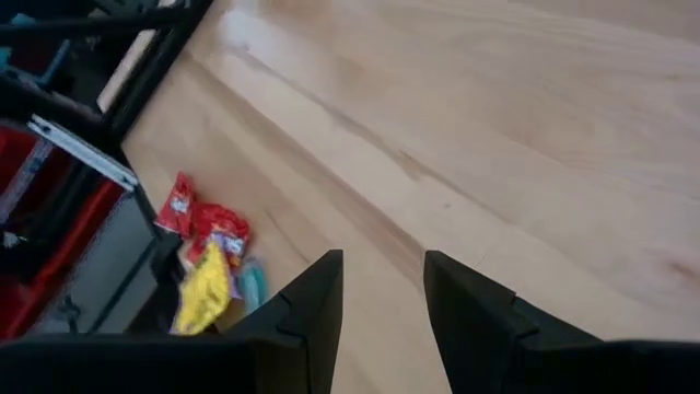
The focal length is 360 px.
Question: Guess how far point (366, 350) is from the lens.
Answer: 24.8 centimetres.

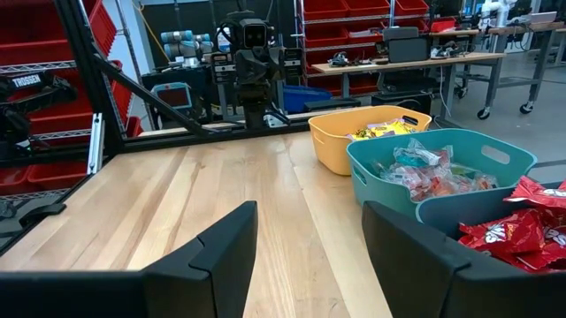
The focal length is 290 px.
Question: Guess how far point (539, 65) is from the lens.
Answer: 300.9 centimetres.

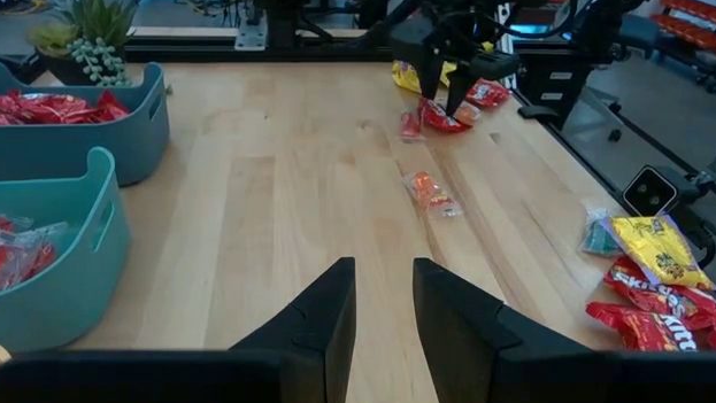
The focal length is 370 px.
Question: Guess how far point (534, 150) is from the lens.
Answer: 47.8 centimetres.

